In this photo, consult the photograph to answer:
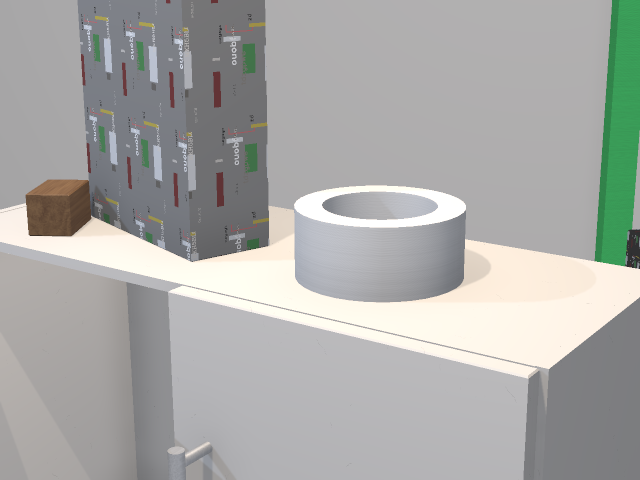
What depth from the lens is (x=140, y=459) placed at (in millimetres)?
1078

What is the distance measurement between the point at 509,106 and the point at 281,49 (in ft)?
2.763

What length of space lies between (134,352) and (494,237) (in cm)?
300.3

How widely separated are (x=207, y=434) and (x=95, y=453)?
35.6 centimetres

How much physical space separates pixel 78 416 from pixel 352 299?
0.423m

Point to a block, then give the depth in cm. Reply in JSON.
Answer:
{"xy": [58, 207], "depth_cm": 82.1}

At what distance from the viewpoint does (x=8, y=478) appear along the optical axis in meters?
0.948

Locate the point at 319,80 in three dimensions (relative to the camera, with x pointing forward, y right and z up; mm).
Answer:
(3956, -2, 575)

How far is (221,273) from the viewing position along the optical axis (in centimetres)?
73.8

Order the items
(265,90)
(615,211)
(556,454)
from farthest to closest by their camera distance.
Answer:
(615,211), (265,90), (556,454)

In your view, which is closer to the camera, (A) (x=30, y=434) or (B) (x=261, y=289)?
(B) (x=261, y=289)

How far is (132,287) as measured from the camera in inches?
40.49

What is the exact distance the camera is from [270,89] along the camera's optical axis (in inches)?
158.05

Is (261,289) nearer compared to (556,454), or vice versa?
(556,454)

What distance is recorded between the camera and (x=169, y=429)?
104.4cm

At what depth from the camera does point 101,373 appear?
102.3cm

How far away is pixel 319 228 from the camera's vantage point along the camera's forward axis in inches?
26.91

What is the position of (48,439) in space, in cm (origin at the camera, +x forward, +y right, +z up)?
(98.0, -24.2, -17.8)
